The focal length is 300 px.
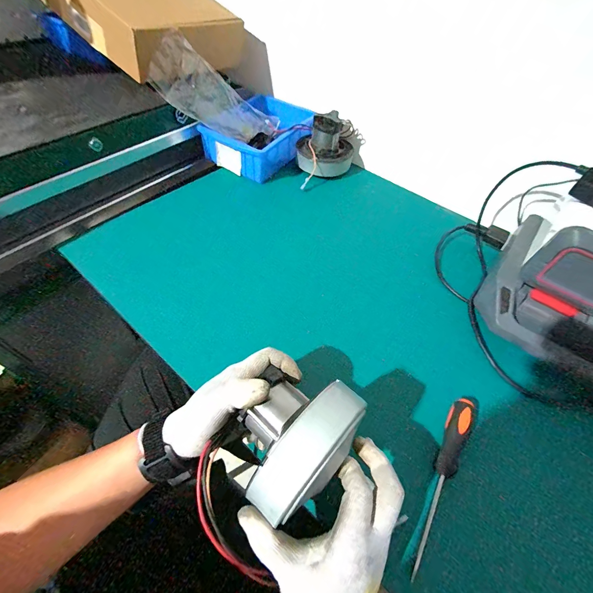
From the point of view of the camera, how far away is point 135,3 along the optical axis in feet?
2.60

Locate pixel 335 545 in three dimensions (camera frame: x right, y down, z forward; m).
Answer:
(0.030, 0.188, 0.226)

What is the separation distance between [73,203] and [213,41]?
1.358ft

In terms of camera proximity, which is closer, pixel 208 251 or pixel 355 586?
pixel 355 586

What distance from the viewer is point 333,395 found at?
246 millimetres

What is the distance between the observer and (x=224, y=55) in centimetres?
62.5

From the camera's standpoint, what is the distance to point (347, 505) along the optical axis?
235 mm

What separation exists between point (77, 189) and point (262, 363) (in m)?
0.47

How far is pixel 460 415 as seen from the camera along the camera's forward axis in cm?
34.8

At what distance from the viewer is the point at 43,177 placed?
464 mm

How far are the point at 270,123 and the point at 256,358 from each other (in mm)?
629

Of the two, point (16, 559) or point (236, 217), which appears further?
point (236, 217)

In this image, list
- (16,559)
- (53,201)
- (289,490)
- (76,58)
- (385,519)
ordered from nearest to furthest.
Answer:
(289,490), (385,519), (16,559), (53,201), (76,58)

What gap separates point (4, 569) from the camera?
264 mm

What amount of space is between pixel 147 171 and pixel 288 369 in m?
0.53

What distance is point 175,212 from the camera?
63.3cm

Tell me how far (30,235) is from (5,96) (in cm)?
23.8

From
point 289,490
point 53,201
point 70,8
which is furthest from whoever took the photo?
point 70,8

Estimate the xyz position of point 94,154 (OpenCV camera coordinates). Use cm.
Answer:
(-34.0, -23.9, 50.3)

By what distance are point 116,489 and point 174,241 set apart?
474 mm

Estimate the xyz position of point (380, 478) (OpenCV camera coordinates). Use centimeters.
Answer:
(7.0, 15.3, 25.2)

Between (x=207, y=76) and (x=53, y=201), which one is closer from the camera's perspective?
(x=53, y=201)

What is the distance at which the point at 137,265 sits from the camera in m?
0.61
